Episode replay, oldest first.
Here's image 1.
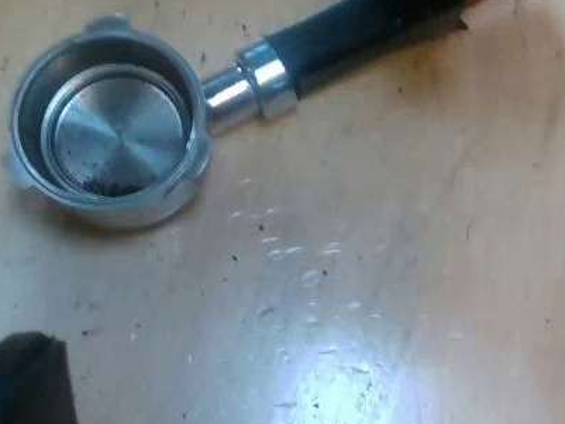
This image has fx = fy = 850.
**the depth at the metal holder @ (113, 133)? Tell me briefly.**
That's 284 mm.

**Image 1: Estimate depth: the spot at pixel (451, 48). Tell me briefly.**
Roughly 319 mm from the viewpoint.

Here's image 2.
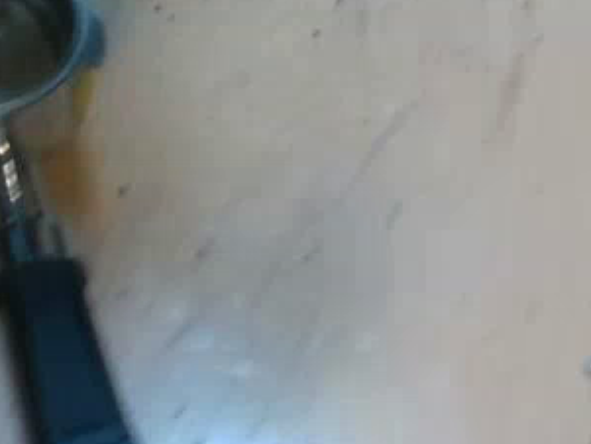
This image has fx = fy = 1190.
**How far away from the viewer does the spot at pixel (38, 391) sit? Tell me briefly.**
Approximately 269 mm.

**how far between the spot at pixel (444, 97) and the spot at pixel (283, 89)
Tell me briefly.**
The distance is about 45 mm.

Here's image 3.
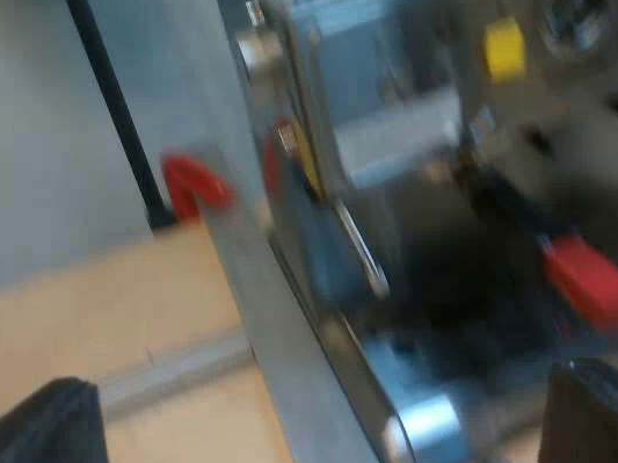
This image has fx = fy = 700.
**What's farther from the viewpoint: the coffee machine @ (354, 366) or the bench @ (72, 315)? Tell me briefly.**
The bench is further.

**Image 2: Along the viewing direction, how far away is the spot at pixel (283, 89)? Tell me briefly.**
Roughly 333 mm from the viewpoint.

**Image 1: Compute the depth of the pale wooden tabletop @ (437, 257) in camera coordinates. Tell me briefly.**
293 mm, roughly.

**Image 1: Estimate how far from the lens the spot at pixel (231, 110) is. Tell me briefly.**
About 289 mm from the camera.

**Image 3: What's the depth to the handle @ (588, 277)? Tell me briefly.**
Estimated at 340 mm.

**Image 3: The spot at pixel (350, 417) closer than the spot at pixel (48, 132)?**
yes

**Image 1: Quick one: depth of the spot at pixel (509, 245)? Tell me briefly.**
295 mm from the camera.

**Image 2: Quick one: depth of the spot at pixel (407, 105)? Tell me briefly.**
337 mm or so.

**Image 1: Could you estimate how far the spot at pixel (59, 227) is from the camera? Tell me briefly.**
The spot at pixel (59, 227) sits about 290 mm away.

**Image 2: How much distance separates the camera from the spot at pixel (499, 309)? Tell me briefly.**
Looks like 318 mm.

